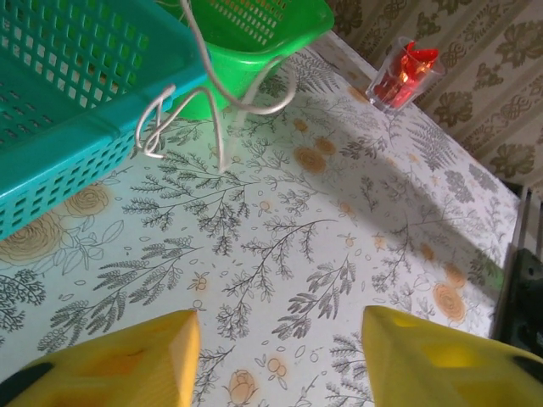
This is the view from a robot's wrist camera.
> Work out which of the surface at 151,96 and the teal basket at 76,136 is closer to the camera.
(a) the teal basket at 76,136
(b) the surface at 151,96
a
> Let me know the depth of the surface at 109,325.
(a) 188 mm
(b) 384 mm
a
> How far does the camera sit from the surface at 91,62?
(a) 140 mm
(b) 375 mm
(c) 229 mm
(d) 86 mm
c
